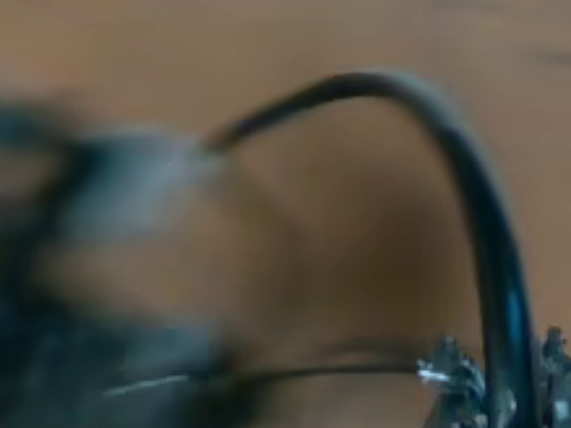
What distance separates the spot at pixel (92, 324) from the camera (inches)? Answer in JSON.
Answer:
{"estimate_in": 13.2}
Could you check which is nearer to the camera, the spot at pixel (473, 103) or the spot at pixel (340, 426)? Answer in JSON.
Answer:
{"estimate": "spot at pixel (340, 426)"}
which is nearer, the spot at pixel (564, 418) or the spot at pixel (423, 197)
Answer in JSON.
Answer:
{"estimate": "spot at pixel (564, 418)"}
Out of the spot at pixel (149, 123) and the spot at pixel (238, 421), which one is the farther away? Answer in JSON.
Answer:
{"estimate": "spot at pixel (149, 123)"}
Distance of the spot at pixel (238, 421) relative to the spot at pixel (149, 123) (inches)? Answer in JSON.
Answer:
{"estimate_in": 9.7}
